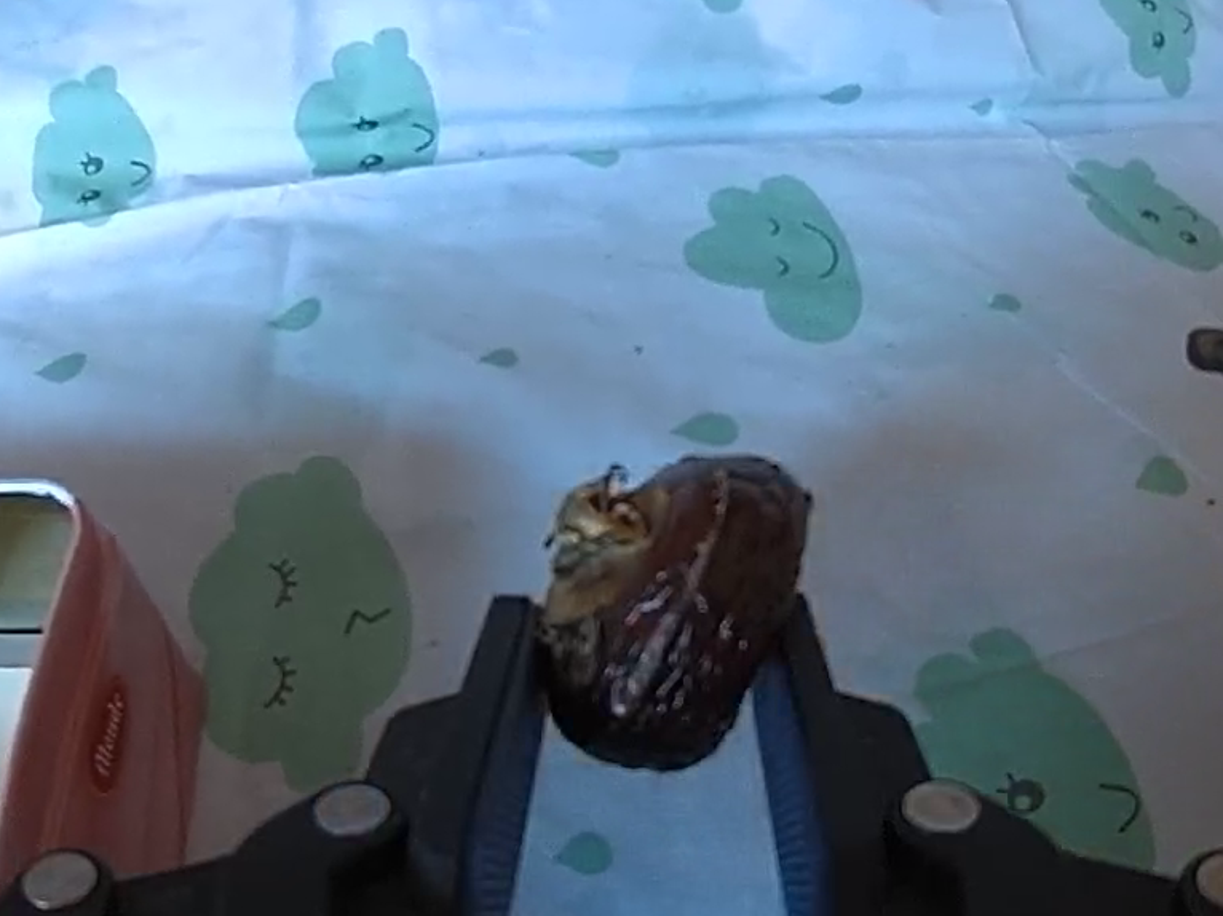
Q1. Which half of the picture (left or right) would you mask so that the part of the pink tin box at [102, 725] disappears?
A1. left

Q2. Would the pink tin box at [102, 725] be on the left or right hand side of a person looking over the camera's shoulder?
A2. left

